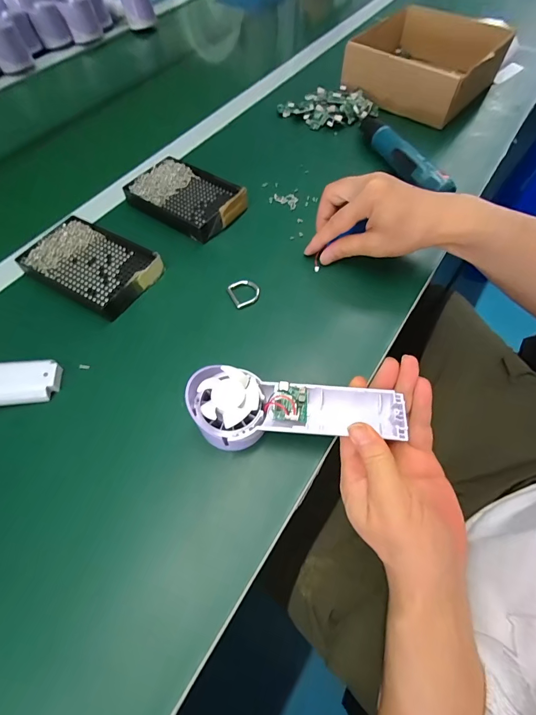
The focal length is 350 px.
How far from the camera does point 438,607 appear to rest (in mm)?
238

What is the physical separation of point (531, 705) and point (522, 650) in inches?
1.31

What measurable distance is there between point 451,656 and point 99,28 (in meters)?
1.137

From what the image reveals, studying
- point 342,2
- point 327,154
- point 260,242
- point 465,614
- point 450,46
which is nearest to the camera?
point 465,614

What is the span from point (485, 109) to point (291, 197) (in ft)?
1.292

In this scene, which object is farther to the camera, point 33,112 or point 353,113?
point 33,112

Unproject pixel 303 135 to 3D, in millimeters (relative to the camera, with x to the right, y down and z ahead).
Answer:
(57, -356, 565)

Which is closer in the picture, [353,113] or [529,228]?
[529,228]

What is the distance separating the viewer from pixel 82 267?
1.295ft

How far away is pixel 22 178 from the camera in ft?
1.758

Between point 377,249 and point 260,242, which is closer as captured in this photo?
point 377,249

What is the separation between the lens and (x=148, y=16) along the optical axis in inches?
31.09

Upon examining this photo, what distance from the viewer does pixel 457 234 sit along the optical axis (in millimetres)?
340

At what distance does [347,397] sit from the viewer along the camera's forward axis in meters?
0.296

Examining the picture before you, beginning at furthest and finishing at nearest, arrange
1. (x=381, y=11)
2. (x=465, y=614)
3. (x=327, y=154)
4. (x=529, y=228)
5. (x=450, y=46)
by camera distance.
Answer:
1. (x=381, y=11)
2. (x=450, y=46)
3. (x=327, y=154)
4. (x=529, y=228)
5. (x=465, y=614)

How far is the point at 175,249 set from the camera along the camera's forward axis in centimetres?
42.9

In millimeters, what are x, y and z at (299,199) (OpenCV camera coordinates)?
(42, -211, 470)

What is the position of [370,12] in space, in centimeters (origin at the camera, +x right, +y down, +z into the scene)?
(24.2, -81.7, 83.6)

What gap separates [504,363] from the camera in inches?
19.73

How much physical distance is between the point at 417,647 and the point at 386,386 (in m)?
0.181

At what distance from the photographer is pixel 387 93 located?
22.04 inches

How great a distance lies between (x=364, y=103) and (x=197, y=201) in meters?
0.331

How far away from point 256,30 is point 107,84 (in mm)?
762
